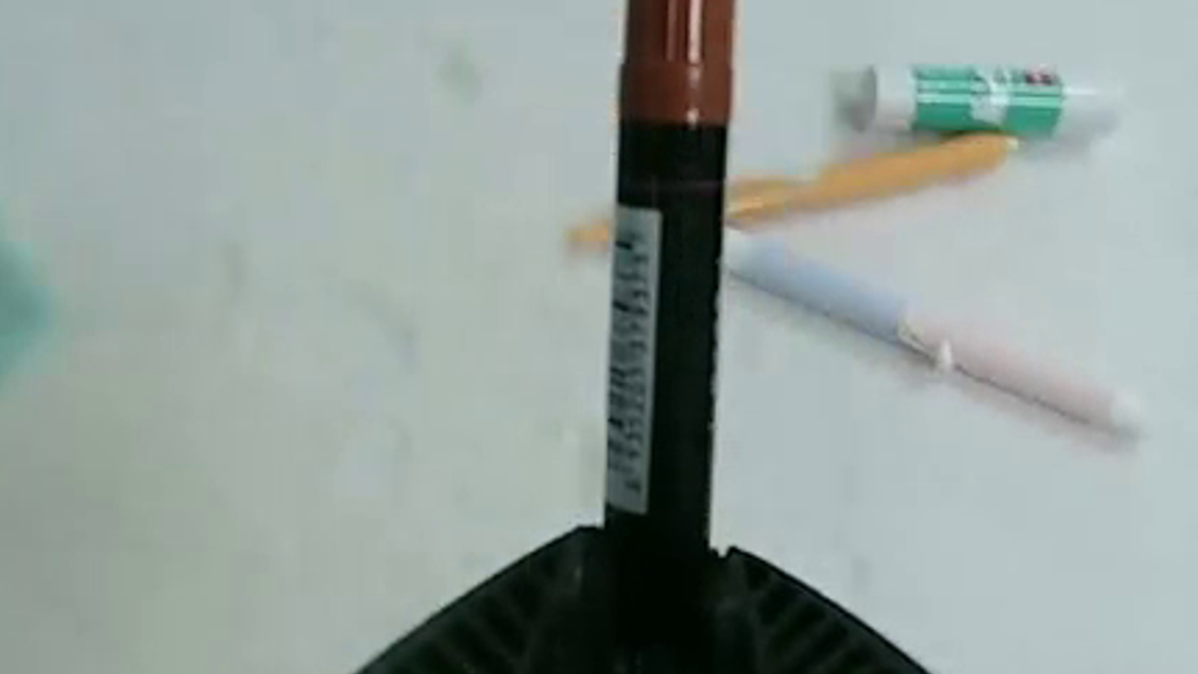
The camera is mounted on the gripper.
Operator: From the camera's viewpoint, on which side of the brown marker at [672, 126] is the glue stick at [977, 98] not located: left or right?
Robot: Left.
Operator: If the pastel pen at [933, 337] and the brown marker at [672, 126] traded places, would the brown marker at [672, 126] end up to the left or right of the pastel pen at [933, 337]?
Robot: Right.
Operator: Sweeping your gaze down the frame from its upper edge, which would you notice first, the brown marker at [672, 126] or the pastel pen at [933, 337]?
Robot: The brown marker.
Operator: If the two objects were slid sideways until they lined up along the camera's line of sight, which would block the other from view, the yellow pencil at [838, 189] or the brown marker at [672, 126]?
Robot: The brown marker.
Operator: If both were identical tools, which would look larger to this wrist camera, the brown marker at [672, 126] or the glue stick at [977, 98]?
Robot: The brown marker.
